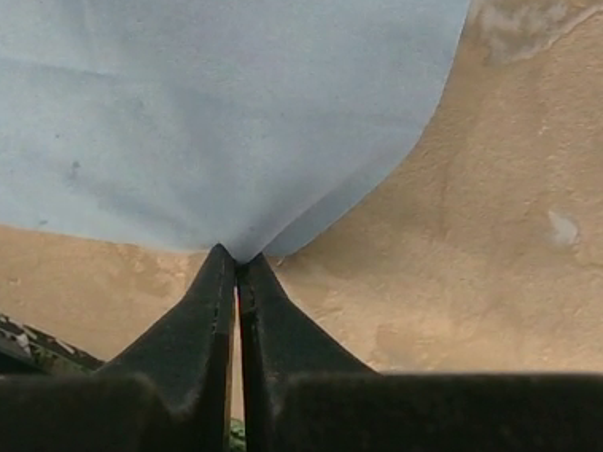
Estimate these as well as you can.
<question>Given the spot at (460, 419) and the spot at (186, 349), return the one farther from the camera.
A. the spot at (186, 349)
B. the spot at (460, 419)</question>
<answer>A</answer>
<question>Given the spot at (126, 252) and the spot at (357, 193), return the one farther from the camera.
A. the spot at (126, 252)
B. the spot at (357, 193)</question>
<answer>A</answer>
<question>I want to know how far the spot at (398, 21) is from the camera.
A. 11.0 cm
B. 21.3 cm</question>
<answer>A</answer>
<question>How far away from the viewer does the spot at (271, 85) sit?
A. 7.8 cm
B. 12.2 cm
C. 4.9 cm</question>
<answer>B</answer>
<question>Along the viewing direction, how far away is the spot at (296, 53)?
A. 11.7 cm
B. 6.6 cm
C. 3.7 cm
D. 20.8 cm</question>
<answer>A</answer>
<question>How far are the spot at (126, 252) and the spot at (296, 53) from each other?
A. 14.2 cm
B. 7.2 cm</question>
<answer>B</answer>
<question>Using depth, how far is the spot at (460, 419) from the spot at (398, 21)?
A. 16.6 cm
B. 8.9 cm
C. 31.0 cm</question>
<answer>B</answer>
